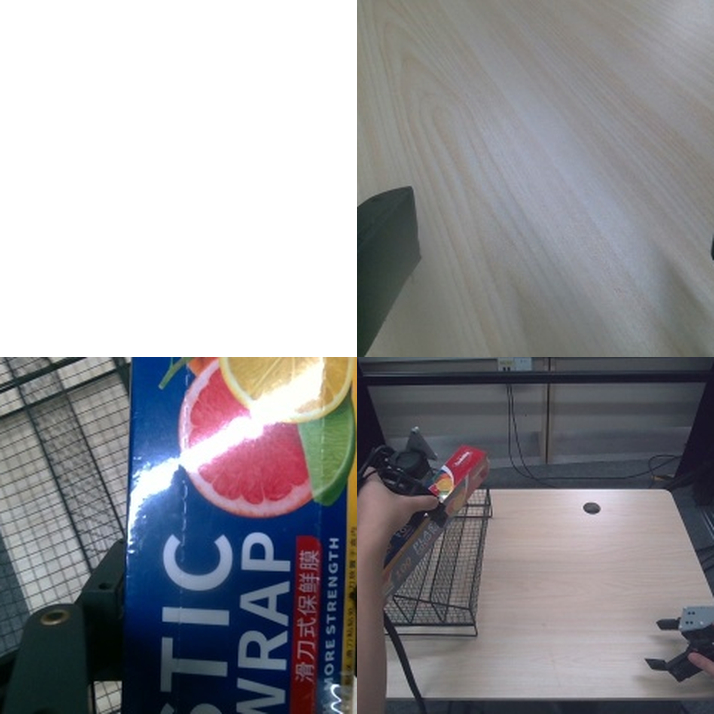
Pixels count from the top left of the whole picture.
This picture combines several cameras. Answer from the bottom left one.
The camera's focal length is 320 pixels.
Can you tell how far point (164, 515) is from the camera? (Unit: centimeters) 7.2
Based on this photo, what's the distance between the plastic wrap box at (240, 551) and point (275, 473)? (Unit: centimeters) 1.8
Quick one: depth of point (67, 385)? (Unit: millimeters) 378
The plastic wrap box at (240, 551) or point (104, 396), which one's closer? plastic wrap box at (240, 551)
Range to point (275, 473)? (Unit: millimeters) 68
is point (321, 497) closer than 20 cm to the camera yes
